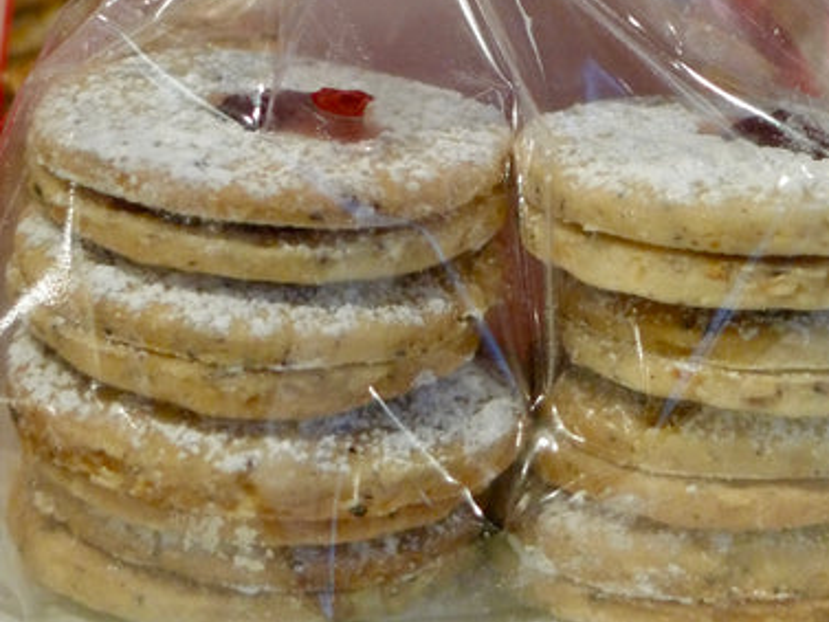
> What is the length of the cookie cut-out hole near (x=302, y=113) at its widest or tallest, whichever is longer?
2.1 cm end to end.
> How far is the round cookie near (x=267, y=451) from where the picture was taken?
Approximately 27.6 cm.
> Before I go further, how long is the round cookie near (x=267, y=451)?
5.9 cm or so.
